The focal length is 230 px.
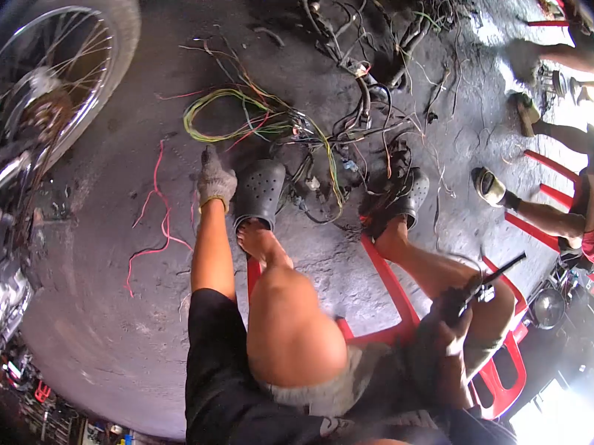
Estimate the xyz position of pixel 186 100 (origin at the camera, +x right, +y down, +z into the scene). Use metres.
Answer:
(-0.285, -0.313, 0.472)

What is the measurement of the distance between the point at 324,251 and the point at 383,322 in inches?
21.82

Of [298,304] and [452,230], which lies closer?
[298,304]

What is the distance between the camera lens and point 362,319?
0.934m

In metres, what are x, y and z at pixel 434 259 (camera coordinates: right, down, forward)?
(0.328, 0.088, 0.467)

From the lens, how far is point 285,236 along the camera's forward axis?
712 mm

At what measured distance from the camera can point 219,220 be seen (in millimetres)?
412

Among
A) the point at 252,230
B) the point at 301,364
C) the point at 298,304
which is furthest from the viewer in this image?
the point at 252,230

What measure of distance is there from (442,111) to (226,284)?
30.97 inches

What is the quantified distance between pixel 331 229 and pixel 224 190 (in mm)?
371

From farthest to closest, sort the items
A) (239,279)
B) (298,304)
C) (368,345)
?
(239,279), (368,345), (298,304)

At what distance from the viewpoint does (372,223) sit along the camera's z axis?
70.3cm

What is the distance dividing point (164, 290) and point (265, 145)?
25.26 inches

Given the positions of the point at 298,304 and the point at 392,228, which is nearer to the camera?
the point at 298,304

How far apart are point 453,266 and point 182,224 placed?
730 mm

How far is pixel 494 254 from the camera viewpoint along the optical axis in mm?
946

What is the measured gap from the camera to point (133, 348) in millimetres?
917

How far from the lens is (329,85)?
531 mm

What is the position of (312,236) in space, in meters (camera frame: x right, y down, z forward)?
(0.047, 0.045, 0.712)

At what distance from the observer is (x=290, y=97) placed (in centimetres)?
53.1

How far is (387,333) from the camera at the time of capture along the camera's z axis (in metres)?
0.388

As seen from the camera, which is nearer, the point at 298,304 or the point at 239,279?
the point at 298,304

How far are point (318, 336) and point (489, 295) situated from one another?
0.855 ft
